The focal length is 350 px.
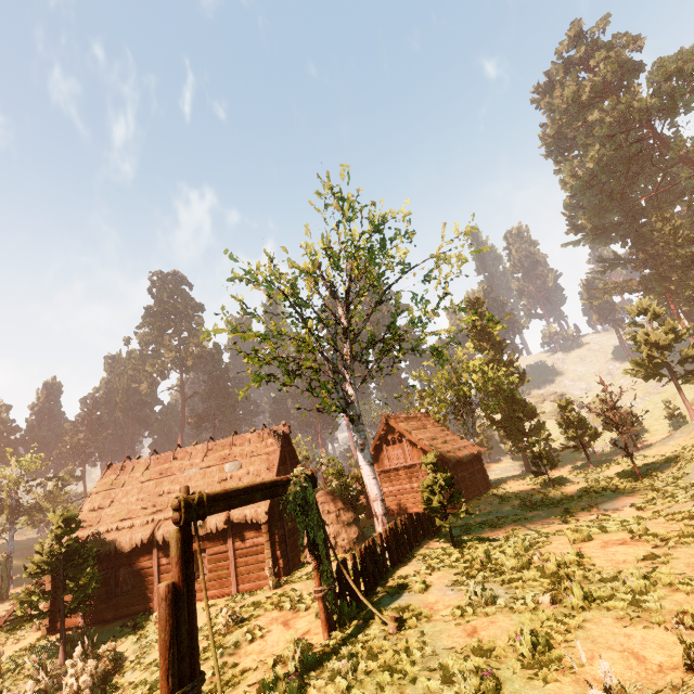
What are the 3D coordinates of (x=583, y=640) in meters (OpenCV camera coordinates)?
(3.89, 4.82, 5.70)

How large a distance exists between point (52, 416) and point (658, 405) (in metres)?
110

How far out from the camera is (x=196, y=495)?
6.29 metres

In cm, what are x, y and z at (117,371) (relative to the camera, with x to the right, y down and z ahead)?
(-5184, 552, 7844)

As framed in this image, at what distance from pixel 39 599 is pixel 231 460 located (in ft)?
30.9

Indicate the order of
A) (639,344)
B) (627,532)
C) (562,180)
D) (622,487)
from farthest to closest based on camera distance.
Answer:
(562,180)
(639,344)
(622,487)
(627,532)

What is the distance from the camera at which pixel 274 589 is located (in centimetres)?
1271

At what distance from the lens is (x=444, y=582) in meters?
9.53

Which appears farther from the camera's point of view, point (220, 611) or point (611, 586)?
point (220, 611)

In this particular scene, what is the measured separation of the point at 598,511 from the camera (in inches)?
658

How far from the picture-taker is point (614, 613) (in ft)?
20.6

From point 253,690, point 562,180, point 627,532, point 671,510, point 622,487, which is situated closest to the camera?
point 253,690

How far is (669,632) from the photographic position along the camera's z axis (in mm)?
5410

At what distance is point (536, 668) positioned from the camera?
17.1 feet

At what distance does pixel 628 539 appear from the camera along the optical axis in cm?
972

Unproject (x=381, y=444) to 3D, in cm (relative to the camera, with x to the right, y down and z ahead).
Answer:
(297, 845, 3020)

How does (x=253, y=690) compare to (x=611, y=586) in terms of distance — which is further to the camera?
(x=611, y=586)

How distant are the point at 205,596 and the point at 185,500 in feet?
5.01

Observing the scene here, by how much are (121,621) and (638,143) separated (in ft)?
291

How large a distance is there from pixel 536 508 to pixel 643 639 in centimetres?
1696

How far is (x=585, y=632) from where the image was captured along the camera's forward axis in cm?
589

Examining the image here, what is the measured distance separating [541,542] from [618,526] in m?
2.43
